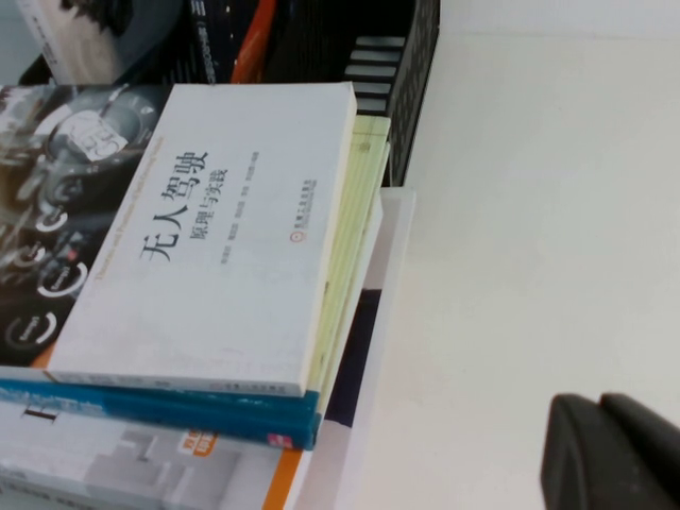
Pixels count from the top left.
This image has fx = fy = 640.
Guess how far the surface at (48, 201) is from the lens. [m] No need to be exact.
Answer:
0.32 m
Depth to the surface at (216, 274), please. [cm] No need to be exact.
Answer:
28 cm
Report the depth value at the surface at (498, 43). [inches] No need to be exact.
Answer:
23 in
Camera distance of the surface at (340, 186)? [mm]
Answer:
323 mm
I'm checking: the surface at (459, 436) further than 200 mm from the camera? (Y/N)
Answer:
Y
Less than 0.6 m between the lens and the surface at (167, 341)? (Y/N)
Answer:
Y
